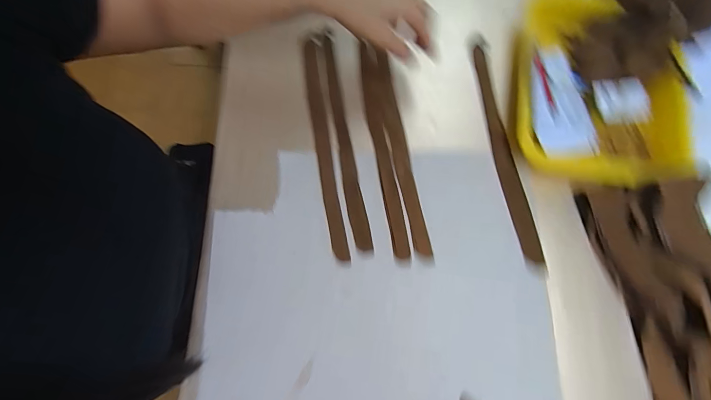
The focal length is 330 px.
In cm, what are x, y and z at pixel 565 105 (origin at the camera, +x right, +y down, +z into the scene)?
(28.3, -12.8, 44.9)

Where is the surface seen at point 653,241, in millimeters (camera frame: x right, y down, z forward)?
(345, 48, 386)

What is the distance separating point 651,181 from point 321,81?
16.38 inches

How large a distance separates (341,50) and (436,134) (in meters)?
0.180

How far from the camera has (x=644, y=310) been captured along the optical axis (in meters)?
0.390

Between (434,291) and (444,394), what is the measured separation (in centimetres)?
11.1

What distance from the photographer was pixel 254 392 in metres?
0.370

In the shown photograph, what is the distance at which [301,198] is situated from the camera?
423 millimetres

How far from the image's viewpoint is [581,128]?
43.9 cm

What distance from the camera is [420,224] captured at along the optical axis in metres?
0.422

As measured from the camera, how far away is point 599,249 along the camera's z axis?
0.411 m

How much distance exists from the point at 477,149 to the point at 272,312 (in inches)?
12.93

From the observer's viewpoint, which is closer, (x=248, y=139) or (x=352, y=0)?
(x=352, y=0)

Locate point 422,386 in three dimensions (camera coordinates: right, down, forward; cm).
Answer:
(7.6, 21.1, 37.7)

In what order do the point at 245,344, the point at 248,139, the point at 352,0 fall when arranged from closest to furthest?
the point at 352,0 < the point at 245,344 < the point at 248,139

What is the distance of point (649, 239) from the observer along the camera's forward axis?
387 mm

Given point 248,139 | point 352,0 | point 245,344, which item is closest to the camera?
point 352,0

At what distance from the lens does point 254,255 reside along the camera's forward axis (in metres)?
0.407

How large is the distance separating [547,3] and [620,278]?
38.0 centimetres

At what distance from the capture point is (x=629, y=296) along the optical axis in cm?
39.8

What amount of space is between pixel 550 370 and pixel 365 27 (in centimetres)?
43.9

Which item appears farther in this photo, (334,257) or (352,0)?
(334,257)
